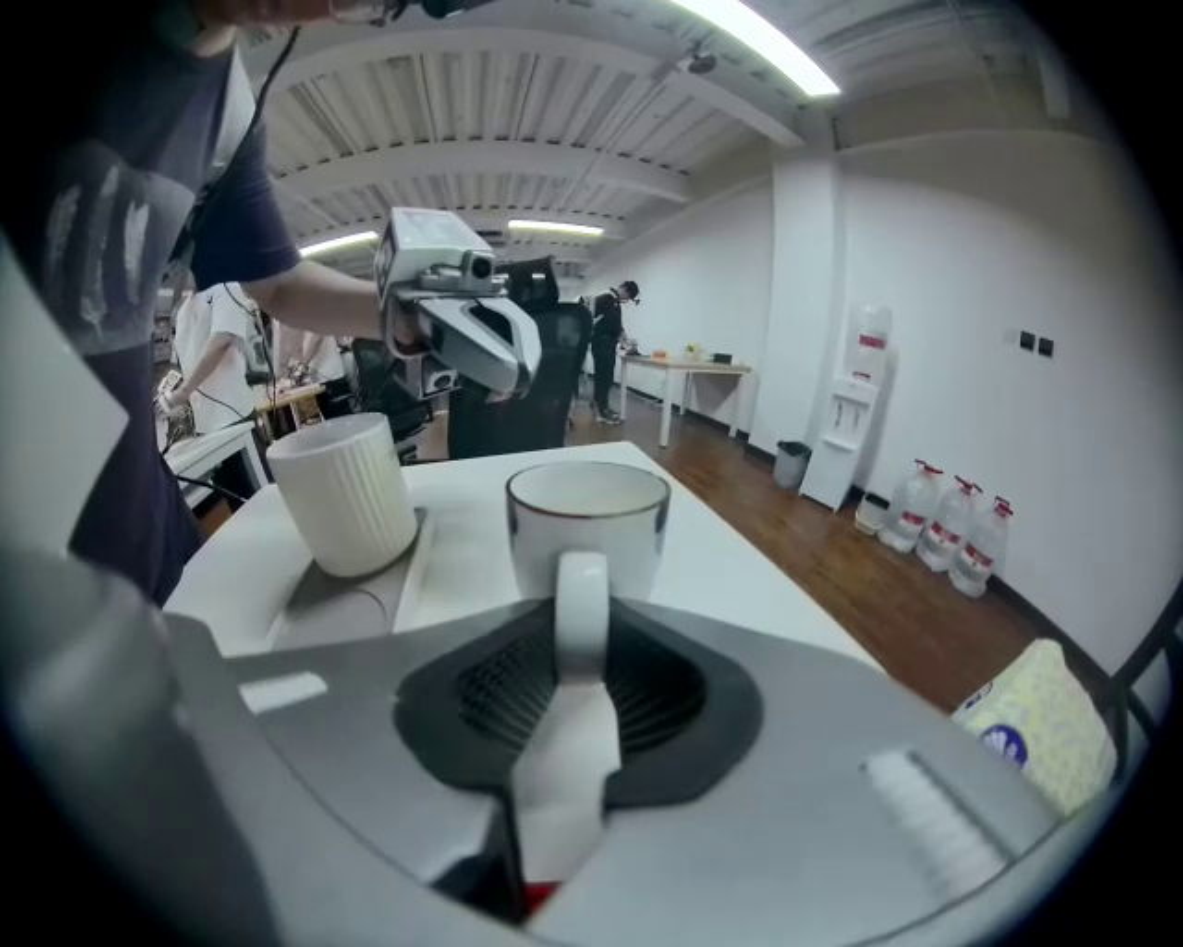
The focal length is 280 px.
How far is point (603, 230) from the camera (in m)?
3.071
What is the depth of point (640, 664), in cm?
8.2
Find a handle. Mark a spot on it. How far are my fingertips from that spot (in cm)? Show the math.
Where the fingertips would meet: at (568, 604), depth ≈ 10.7 cm
Handle: at (581, 590), depth ≈ 10.0 cm
Ahead = object depth − fingertip depth = 10.0 − 10.7 = -0.7 cm
Right of the fingertips ≈ 0.5 cm
Down from the fingertips ≈ -0.9 cm
Total distance = √(ahead² + right² + down²) = √((-0.7)² + 0.5² + (-0.9)²) = 1.2 cm
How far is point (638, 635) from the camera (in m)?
0.084
